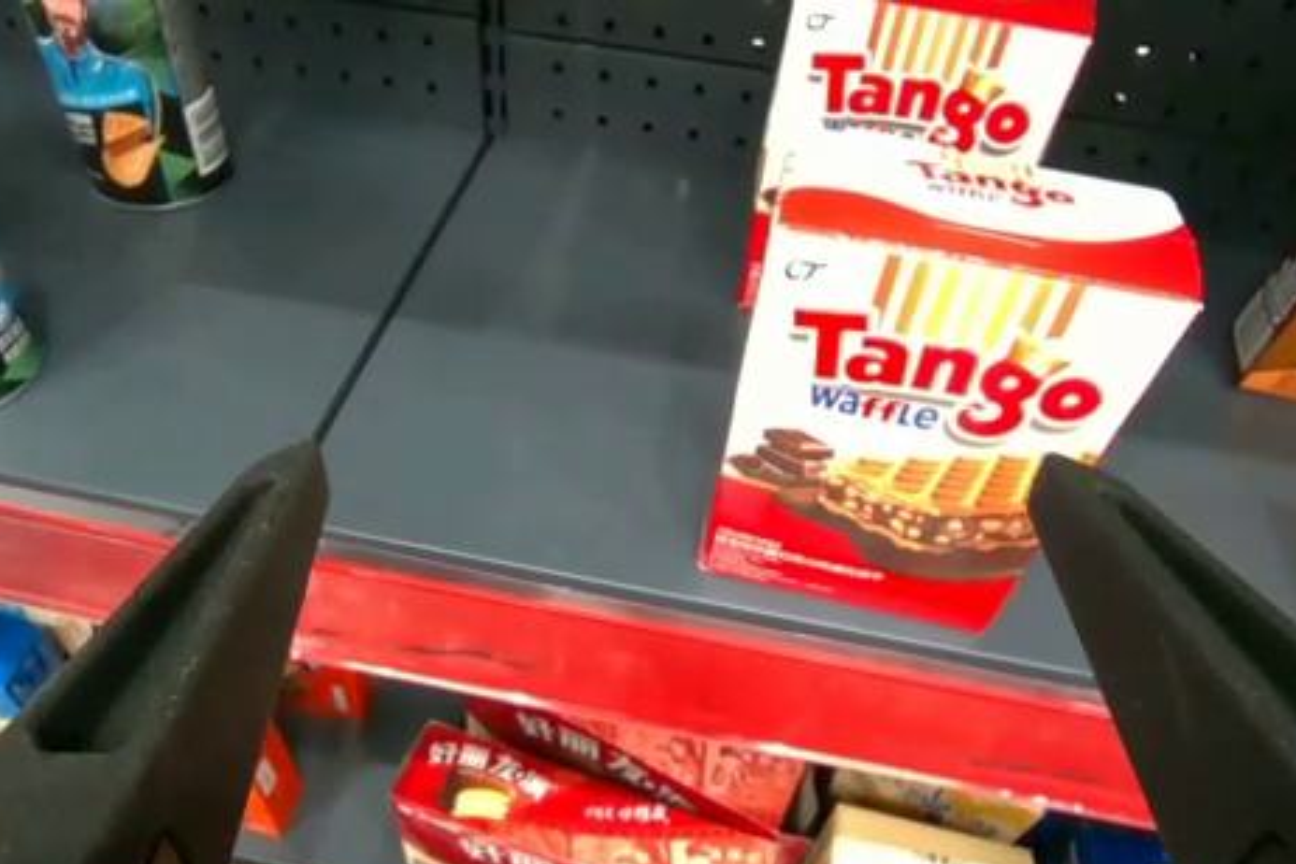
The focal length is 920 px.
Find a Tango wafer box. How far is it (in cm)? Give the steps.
Position in the image: (977, 307)
Opposite edges: (750, 340), (1120, 423)
Size in pixels = sqrt((1120 - 750)^2 + (423 - 340)^2) = 379 px
Physical size: about 9.8 cm
Distance from the camera = focal length * physical size / size in pixels = 920 * 9.8 / 379 = 23.8 cm
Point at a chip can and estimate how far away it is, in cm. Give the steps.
Position in the image: (116, 43)
Opposite edges: (65, 115), (204, 70)
Size in pixels = sqrt((204 - 65)^2 + (115 - 70)^2) = 146 px
Physical size: about 6.3 cm
Distance from the camera = focal length * physical size / size in pixels = 920 * 6.3 / 146 = 39.7 cm
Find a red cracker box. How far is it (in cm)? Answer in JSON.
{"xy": [590, 854], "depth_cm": 57.9}
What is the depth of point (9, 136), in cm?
47.1
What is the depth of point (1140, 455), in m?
0.38
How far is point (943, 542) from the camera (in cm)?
28.5
